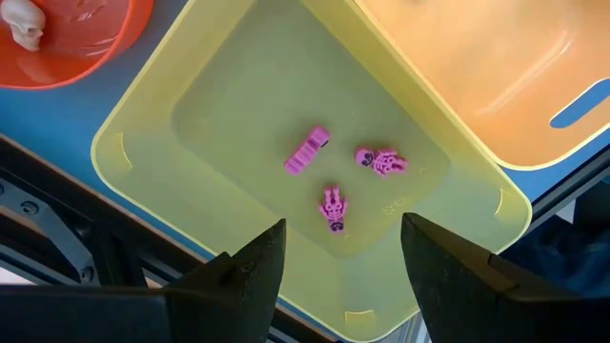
Prompt: How far off is the spot at pixel (389, 161) from whoever took this picture?
1) 20.2 cm
2) 38.6 cm
3) 73.8 cm
Response: 1

Prompt: Seen from the camera, which is farther off, the spot at pixel (392, 199) or the yellow-green tray located at (143, 143)?
1) the spot at pixel (392, 199)
2) the yellow-green tray located at (143, 143)
Response: 1

Prompt: Checking: how far is the spot at pixel (289, 55) from my camera right now?
1) 18.0 cm
2) 8.3 cm
3) 1.8 cm
4) 3.9 cm
Response: 1

Prompt: How far does the camera sit from the spot at pixel (437, 73)?
1) 32.3 cm
2) 10.5 cm
3) 18.4 cm
4) 6.0 cm
Response: 3

Prompt: How far back from the lens is the spot at pixel (225, 46)?
1) 90.1 cm
2) 52.2 cm
3) 17.5 cm
4) 30.3 cm
Response: 3

Prompt: Give me the range from the camera to the spot at pixel (200, 44).
1) 15.2 cm
2) 27.6 cm
3) 8.4 cm
4) 4.7 cm
Response: 1

Prompt: camera to the spot at pixel (38, 30) distance pls
1) 16.0 cm
2) 8.9 cm
Response: 1

